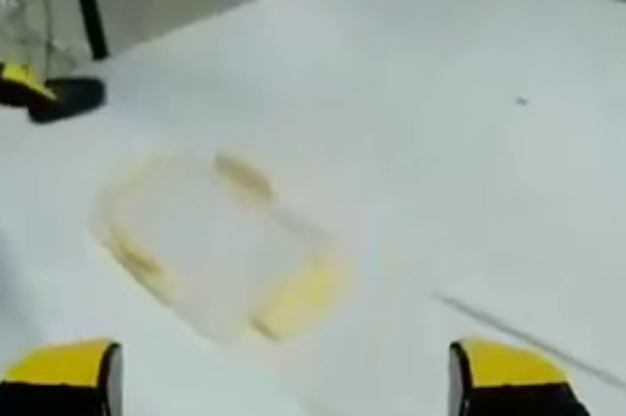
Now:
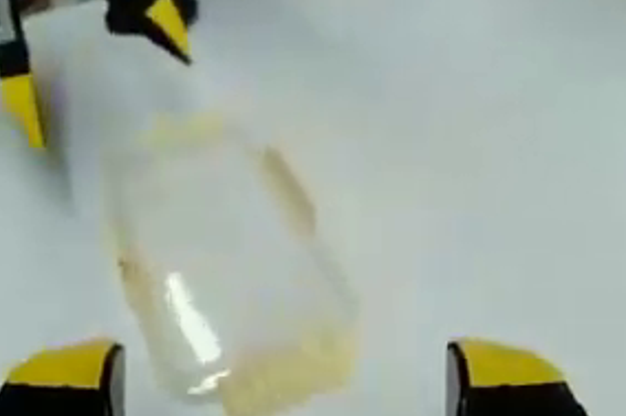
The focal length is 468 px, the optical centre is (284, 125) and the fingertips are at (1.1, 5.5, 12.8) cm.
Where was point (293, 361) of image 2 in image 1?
[297, 291]
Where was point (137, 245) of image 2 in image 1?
[138, 254]
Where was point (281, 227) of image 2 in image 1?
[248, 207]
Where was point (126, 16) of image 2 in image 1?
[46, 109]
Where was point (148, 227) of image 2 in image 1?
[143, 236]
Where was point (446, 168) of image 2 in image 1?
[354, 137]
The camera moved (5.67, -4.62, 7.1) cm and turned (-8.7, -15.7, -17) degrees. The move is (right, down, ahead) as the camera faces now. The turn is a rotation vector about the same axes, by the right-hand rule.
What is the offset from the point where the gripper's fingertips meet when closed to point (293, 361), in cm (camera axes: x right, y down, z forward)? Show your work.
Match in image 1: (297, 291)
Lens distortion: too large to triangulate
Estimated depth ≈ 20.5 cm
Right of the camera ≈ 0.4 cm
Down from the camera ≈ 11.4 cm
Offset = (right, down, depth) - fingertips = (0.4, 11.4, 20.5) - (1.1, 5.5, 12.8) = (-0.7, 5.9, 7.7) cm
Between the fingers? no
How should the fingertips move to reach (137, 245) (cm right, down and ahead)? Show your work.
Match in image 1: (138, 254)
Lens distortion: small
With the camera's turn undone = (138, 254) rotated by (8.7, 15.7, 17) degrees = (252, 150)
Disparity in x = 252 - 137 = 115 px
Pixels from centre = 252 - 284 = -32 px
Depth = (focal length · move right - pixels from centre · move ahead) / disparity = (468 · 5.67 - (-32) · 7.1) / 115 = (2653.56 - (-227.2)) / 115 = 2880.76 / 115 = 25.1 cm
Right of the camera ≈ -8.3 cm
Down from the camera ≈ 6.8 cm
Offset = (right, down, depth) - fingertips = (-8.3, 6.8, 25.1) - (1.1, 5.5, 12.8) = (-9.4, 1.3, 12.3) cm
Between the fingers? no
